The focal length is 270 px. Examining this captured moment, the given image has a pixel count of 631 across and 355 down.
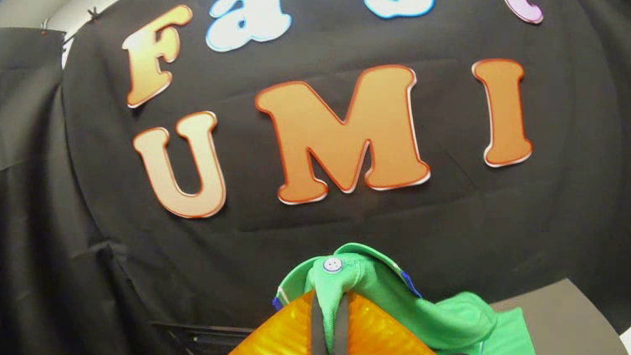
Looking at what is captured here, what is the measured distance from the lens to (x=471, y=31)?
49.2 centimetres

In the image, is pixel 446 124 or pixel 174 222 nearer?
pixel 446 124

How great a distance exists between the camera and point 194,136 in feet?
2.119

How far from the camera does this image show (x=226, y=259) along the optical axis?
733 mm

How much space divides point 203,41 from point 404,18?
0.519 m

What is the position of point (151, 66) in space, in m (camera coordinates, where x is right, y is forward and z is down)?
(-0.492, 0.621, -0.375)

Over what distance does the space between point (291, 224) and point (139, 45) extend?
798 millimetres

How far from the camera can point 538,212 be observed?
572 mm

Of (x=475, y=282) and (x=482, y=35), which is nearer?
(x=482, y=35)

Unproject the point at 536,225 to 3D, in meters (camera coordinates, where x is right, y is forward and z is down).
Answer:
(0.652, 0.581, 0.167)

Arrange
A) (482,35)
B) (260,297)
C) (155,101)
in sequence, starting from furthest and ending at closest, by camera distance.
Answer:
1. (260,297)
2. (155,101)
3. (482,35)

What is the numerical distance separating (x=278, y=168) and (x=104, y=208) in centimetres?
66.2

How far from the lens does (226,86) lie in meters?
0.606

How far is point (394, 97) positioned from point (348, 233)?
39.2cm

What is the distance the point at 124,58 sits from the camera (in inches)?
24.69

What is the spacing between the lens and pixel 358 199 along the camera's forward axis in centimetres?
63.3

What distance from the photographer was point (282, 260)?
0.704m
